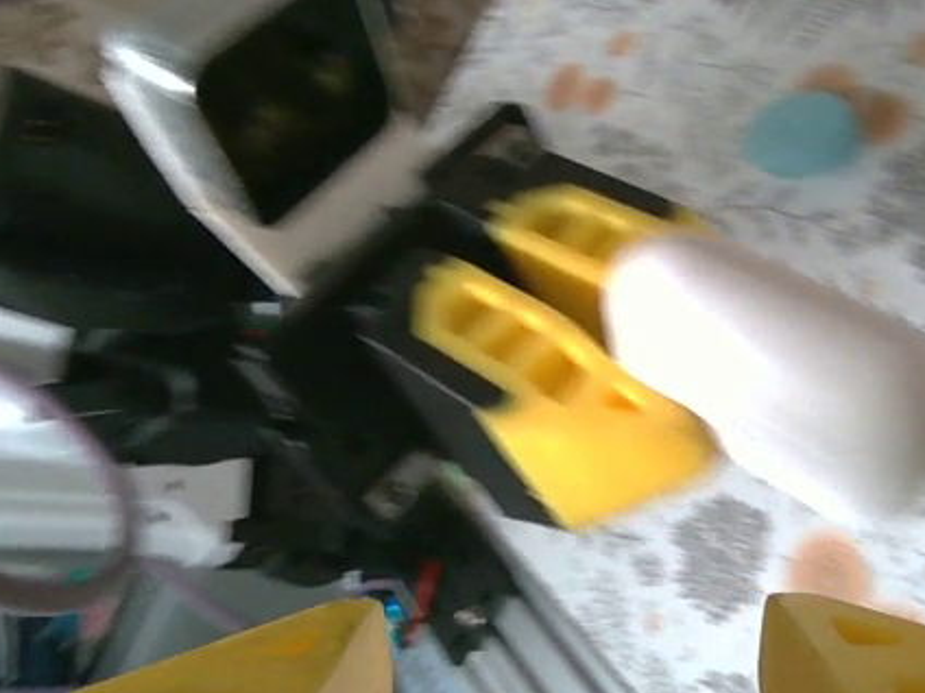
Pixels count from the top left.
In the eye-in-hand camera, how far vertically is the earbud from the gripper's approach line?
Go 0.9 cm up.

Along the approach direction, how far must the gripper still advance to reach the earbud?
Approximately 3.6 cm.

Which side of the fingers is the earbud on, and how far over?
Something like 3.7 cm to the right.

